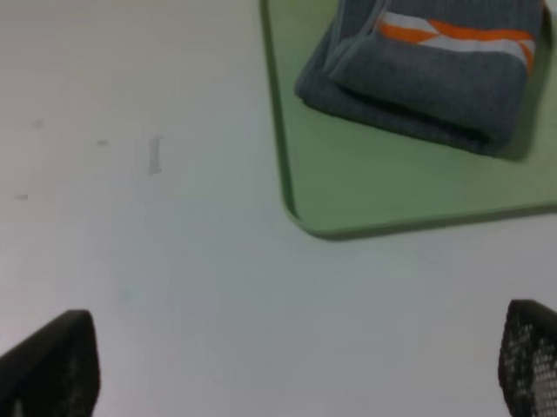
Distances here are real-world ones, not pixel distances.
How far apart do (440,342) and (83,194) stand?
0.962 feet

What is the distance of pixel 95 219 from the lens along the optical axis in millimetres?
418

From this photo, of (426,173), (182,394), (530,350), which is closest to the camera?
(530,350)

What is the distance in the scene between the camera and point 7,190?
1.429 feet

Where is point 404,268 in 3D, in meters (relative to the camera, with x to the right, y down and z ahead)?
(0.090, 0.043, 0.386)

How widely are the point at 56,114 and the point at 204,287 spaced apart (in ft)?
0.724

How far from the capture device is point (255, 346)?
0.362 meters

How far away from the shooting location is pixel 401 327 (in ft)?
1.195

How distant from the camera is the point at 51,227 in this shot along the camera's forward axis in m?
0.417

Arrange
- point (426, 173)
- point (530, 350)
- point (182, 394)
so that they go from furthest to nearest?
point (426, 173) → point (182, 394) → point (530, 350)

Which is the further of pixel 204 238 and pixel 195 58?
pixel 195 58

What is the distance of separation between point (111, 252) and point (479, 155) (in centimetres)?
29.9

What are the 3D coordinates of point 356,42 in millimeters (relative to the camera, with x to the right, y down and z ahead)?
(58, -129, 410)

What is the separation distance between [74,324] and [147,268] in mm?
301

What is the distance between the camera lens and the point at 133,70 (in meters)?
0.497

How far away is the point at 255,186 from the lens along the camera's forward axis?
1.403 ft

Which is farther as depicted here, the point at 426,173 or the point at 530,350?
the point at 426,173

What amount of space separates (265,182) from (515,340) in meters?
0.330

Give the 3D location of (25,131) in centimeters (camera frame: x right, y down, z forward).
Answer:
(-22.2, -6.8, 46.6)

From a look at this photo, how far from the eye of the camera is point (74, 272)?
396 mm

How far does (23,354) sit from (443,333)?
0.317 m

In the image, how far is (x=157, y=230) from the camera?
41.1 centimetres

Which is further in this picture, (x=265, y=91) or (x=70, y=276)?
(x=265, y=91)
